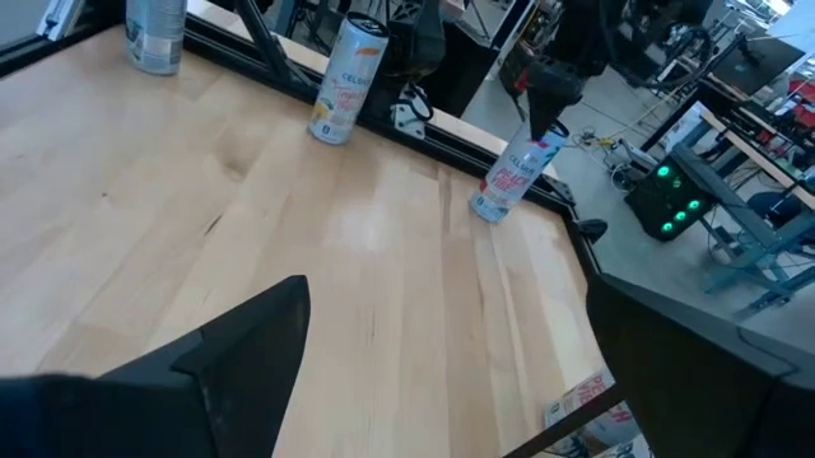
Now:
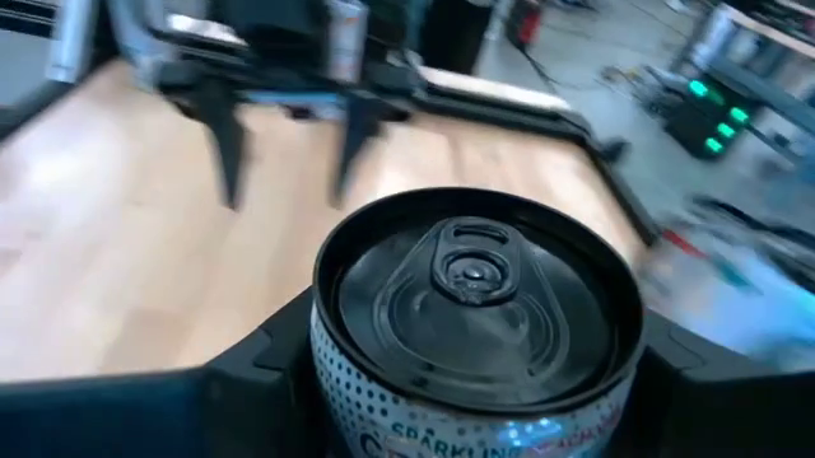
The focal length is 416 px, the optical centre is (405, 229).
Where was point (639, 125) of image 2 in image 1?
[605, 191]
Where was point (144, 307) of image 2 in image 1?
[92, 321]
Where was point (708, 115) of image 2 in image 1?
[668, 198]
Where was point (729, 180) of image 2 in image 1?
[676, 263]
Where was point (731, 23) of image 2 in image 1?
[700, 118]
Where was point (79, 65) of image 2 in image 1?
[67, 22]
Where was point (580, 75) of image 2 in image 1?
hidden
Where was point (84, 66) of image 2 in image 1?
[70, 24]
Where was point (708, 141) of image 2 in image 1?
[666, 225]
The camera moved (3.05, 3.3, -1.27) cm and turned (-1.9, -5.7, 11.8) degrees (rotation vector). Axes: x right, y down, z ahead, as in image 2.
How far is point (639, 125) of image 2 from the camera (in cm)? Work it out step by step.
Match in image 1: (605, 191)
Lens distortion: small
Without the rotation = (605, 191) rotated by (1.9, 5.7, -11.8) degrees = (645, 128)
Shift in x = 645 − 639 = 6 px, too small to triangulate
Depth by eye ≈ 320.5 cm
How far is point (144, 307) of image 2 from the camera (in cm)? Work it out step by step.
Match in image 1: (92, 321)
Lens distortion: small
Without the rotation = (92, 321) rotated by (1.9, 5.7, -11.8) degrees = (176, 355)
Shift in y = 355 − 307 = 48 px
Pixels from centre = 355 − 229 = 126 px
Depth = (focal length × move down − pixels from centre × move ahead) / shift = (416 × 3.3 − 126 × (-1.27)) / 48 = (1372.8 − (-160.02)) / 48 = 1532.82 / 48 = 31.9 cm
